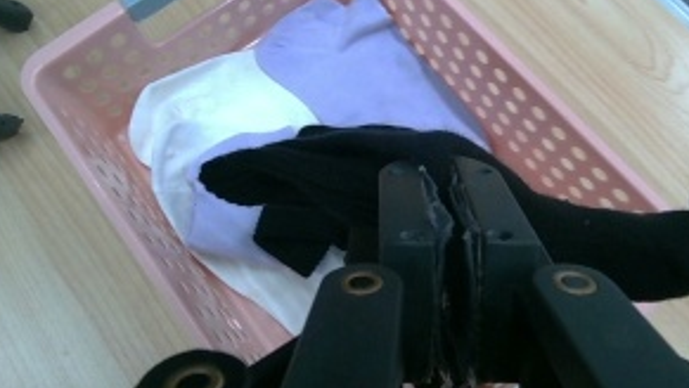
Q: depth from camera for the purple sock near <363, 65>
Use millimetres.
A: 346 millimeters
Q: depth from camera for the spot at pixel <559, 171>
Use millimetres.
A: 286 millimeters
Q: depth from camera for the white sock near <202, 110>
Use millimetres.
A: 345 millimeters
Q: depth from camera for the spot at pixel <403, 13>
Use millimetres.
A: 322 millimeters
